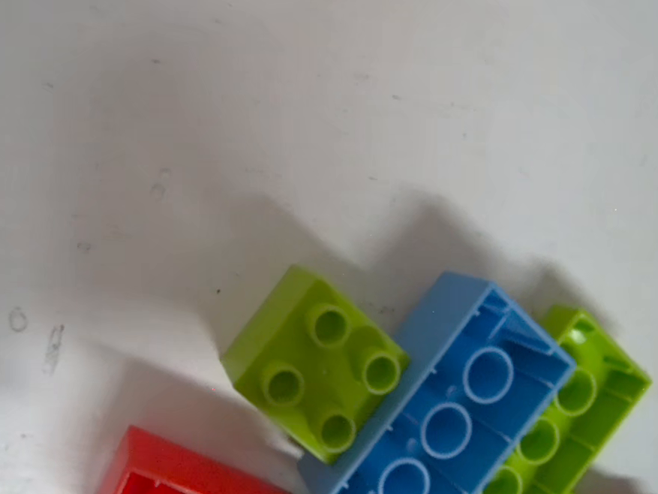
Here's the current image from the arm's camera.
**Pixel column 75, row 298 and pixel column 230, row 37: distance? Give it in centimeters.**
7.1 cm

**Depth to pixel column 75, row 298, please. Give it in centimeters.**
11.4 cm

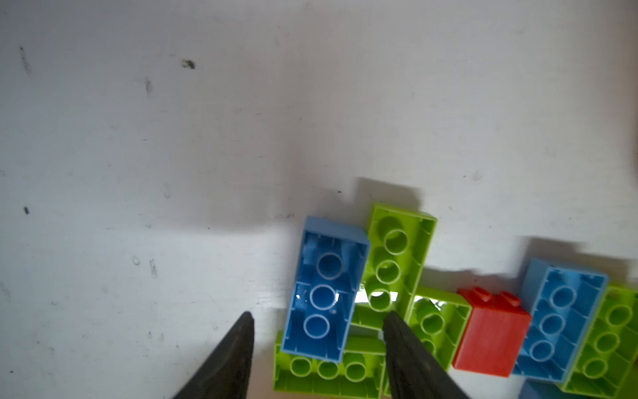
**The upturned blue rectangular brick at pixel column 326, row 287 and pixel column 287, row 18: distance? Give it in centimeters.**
12.3 cm

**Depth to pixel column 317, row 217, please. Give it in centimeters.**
12.5 cm

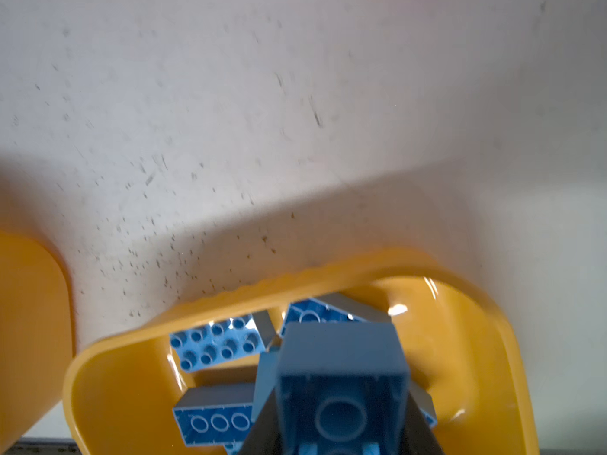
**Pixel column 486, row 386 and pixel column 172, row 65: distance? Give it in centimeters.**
26.3 cm

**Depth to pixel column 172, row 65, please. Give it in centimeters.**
19.3 cm

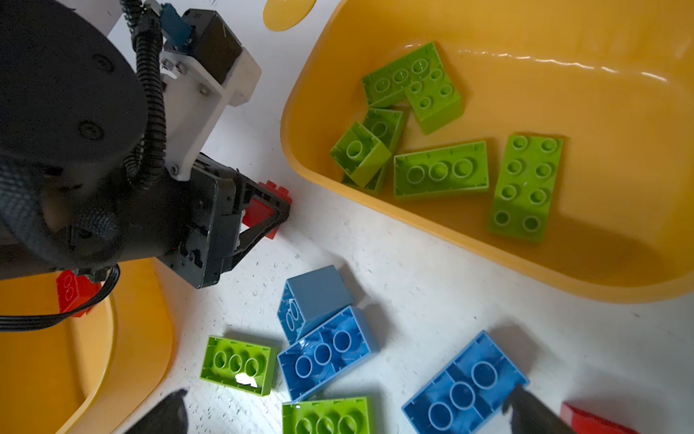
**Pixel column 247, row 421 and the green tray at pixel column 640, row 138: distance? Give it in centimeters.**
31.9 cm

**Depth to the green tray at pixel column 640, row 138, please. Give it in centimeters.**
19.3 cm

